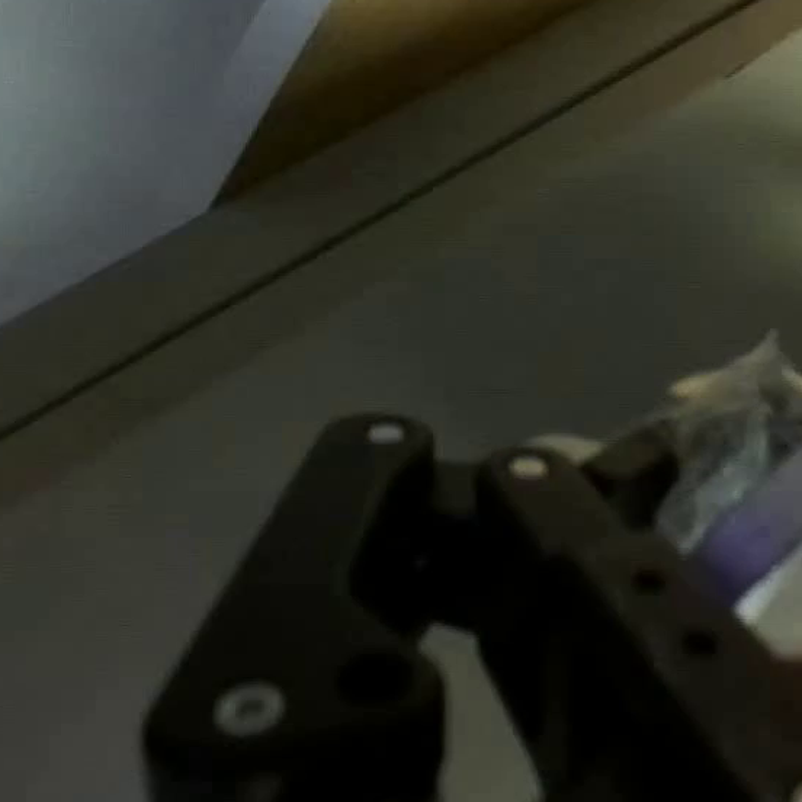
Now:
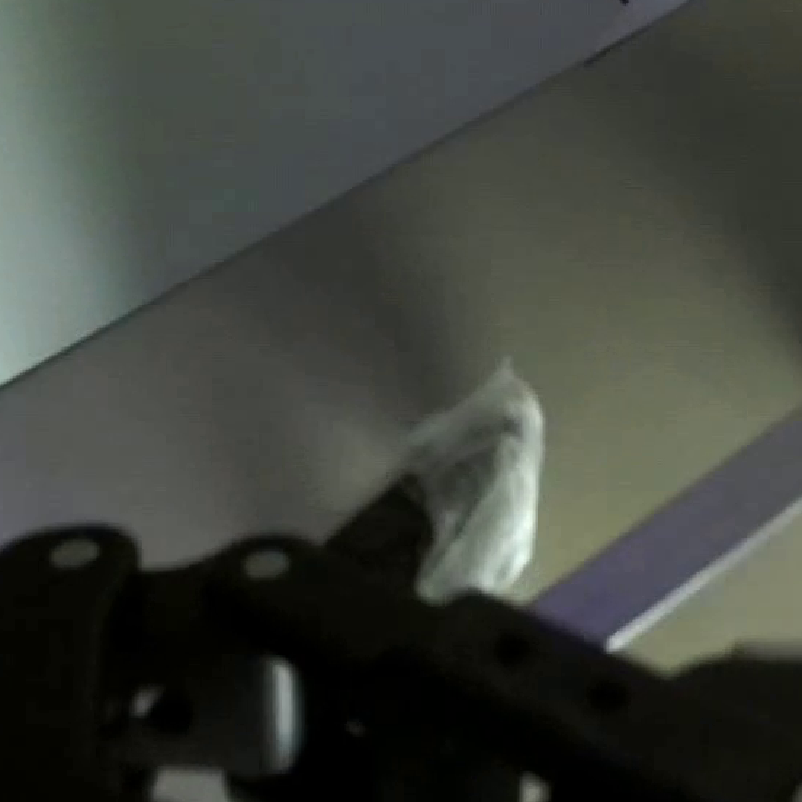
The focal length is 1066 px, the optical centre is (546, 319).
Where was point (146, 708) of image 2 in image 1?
on the gripper
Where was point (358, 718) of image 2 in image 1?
on the gripper
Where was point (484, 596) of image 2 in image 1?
on the gripper
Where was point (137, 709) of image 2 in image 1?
on the gripper
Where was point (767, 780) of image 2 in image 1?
on the gripper
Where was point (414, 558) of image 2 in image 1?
on the gripper
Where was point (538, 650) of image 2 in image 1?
on the gripper
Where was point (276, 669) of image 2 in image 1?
on the gripper
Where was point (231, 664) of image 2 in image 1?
on the gripper
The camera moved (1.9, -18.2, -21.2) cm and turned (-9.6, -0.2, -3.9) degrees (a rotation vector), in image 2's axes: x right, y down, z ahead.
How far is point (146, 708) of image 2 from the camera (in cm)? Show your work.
Match in image 1: it moves with the camera, so can't triangulate
Depth ≈ 8.6 cm
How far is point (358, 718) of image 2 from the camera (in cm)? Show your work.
Match in image 1: it moves with the camera, so can't triangulate
Depth ≈ 8.6 cm
